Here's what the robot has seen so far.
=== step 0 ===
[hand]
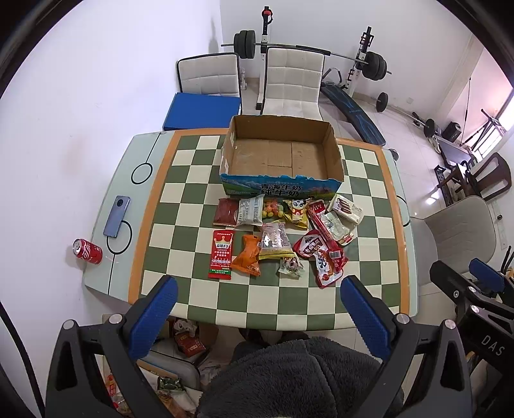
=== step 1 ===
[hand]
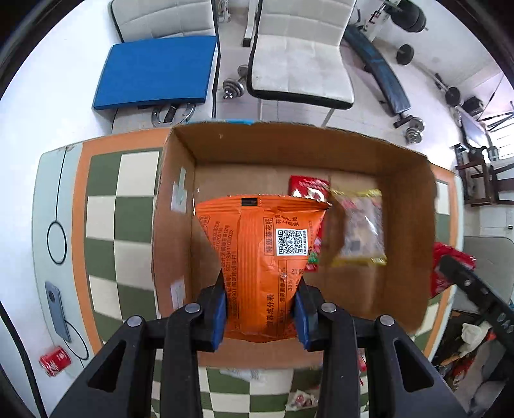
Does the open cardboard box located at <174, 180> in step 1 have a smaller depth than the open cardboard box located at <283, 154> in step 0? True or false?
true
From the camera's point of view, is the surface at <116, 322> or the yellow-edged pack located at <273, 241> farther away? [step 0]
yellow-edged pack located at <273, 241>
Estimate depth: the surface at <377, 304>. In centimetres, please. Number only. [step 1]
27.5
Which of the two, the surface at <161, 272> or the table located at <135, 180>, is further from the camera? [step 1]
table located at <135, 180>
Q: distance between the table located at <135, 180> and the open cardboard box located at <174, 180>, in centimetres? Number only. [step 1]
12.6
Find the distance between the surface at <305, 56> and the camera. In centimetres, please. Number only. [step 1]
65.9
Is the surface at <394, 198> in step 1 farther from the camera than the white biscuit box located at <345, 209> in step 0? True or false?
false
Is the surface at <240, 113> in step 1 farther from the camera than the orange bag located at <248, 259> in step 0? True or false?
true
